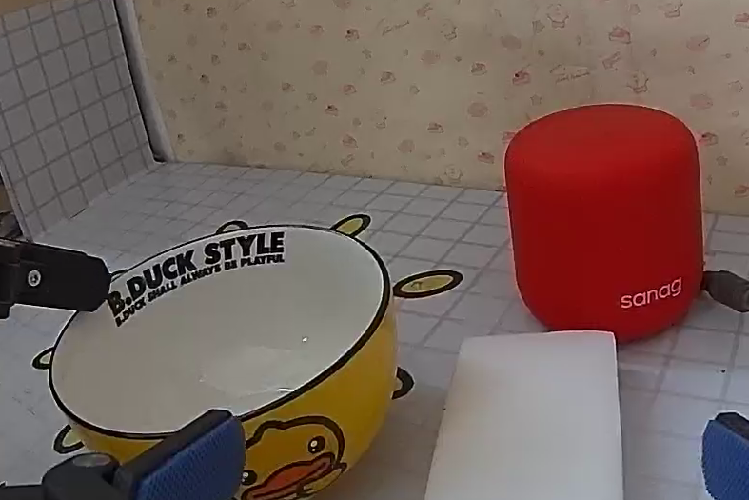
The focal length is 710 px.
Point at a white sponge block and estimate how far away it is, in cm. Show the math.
Position in the image: (526, 476)
Edge pixels: (433, 455), (620, 455)
Apparent size = 620 - 433 = 187 px
Real size ≈ 5.7 cm
Depth = focal length × real size / apparent size = 710 × 5.7 / 187 = 21.6 cm
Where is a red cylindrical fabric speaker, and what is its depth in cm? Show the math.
Position in the image: (606, 223)
Edge pixels: (511, 230), (701, 216)
Apparent size = √((701 - 511)² + (230 - 216)²) = 191 px
Real size ≈ 7.4 cm
Depth = focal length × real size / apparent size = 710 × 7.4 / 191 = 27.5 cm
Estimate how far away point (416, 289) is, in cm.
33.7
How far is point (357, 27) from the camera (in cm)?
41.0
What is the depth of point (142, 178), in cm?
51.9
